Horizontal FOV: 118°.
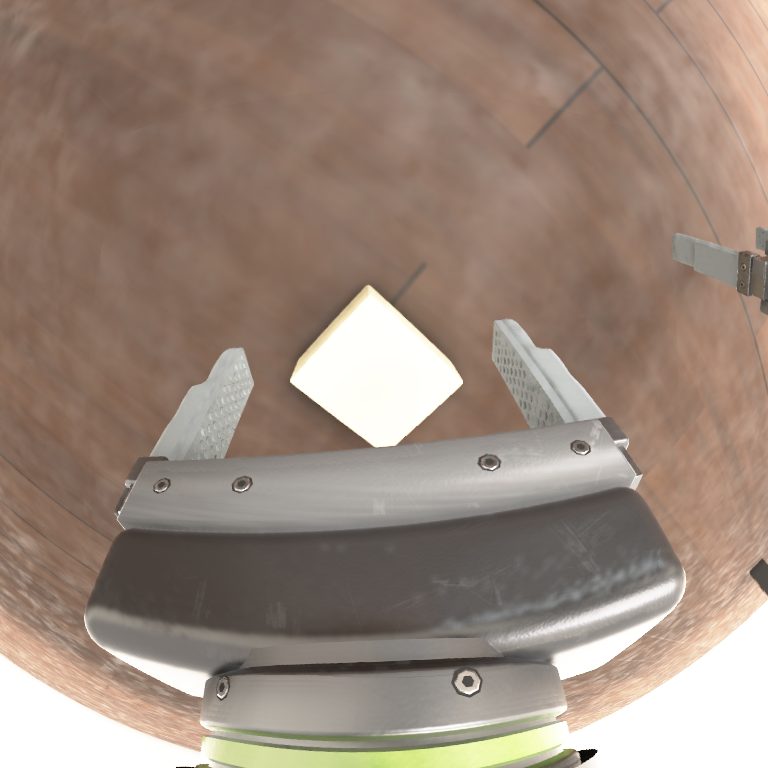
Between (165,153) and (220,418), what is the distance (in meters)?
0.22

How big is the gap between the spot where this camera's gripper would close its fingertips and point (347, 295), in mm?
115

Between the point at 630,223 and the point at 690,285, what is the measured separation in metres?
0.10

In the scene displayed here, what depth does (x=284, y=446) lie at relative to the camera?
31.5 cm

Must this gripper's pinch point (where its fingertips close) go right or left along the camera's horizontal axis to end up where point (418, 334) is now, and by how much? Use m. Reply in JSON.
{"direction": "right", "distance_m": 0.031}

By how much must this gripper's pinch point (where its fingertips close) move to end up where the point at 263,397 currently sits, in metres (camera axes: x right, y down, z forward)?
(-0.092, 0.025, 0.131)

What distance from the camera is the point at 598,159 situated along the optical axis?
226 millimetres

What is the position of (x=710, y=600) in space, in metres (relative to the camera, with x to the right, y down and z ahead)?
(0.944, 0.626, 0.655)

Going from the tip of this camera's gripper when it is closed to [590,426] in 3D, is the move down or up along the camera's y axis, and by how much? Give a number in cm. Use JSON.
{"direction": "down", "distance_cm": 2.4}

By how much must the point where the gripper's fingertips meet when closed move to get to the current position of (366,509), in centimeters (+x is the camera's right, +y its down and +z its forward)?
(0.3, 3.7, -9.9)

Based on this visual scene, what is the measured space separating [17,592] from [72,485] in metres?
0.59

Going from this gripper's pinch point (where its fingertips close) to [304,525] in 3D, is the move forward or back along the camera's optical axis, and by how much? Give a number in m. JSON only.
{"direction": "back", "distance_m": 0.100}

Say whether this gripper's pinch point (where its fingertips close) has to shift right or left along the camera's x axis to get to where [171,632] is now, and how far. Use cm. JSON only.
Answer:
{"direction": "left", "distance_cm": 2.7}

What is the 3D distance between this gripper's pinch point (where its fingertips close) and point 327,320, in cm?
11.8

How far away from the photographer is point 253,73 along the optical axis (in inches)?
7.41

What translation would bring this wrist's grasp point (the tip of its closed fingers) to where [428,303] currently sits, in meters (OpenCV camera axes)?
(0.039, -0.045, 0.108)

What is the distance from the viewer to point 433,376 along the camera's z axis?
252mm

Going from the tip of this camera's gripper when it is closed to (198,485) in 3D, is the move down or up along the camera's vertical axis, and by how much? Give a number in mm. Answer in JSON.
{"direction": "down", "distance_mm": 36}

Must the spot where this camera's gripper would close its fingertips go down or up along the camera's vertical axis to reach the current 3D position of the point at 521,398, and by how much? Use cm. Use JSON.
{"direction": "down", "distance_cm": 1.9}

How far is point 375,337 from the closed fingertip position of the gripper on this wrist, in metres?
0.08
